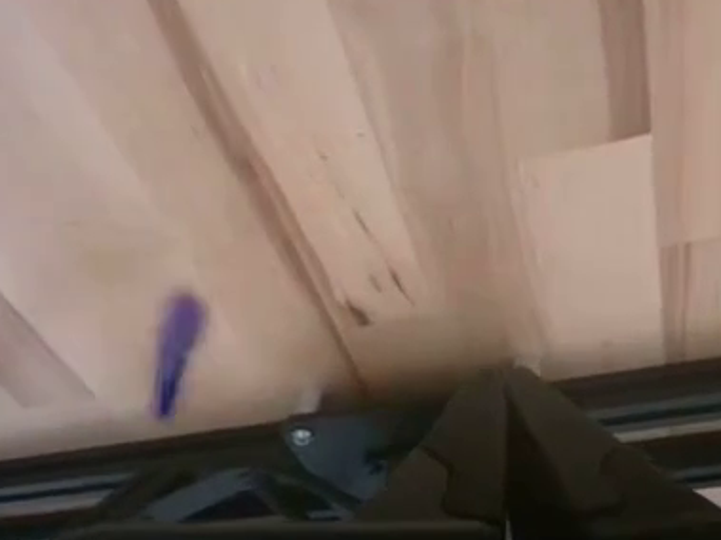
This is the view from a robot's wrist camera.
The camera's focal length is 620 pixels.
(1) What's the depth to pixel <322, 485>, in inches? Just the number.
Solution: 11.8
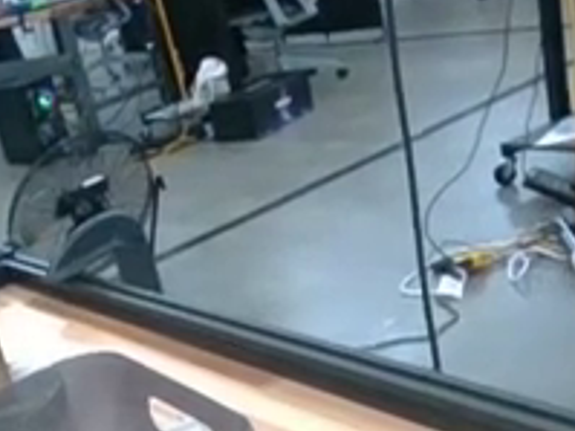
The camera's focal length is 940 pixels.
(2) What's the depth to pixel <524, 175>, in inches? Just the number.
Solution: 124.4
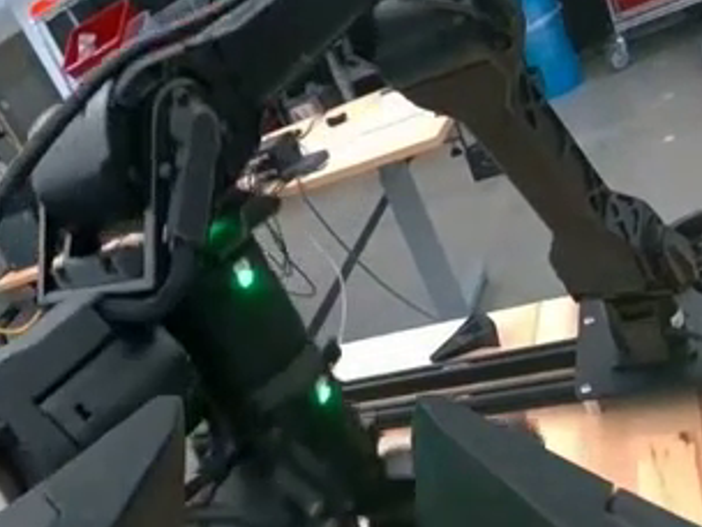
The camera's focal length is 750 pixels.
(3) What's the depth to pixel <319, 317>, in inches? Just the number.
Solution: 120.5
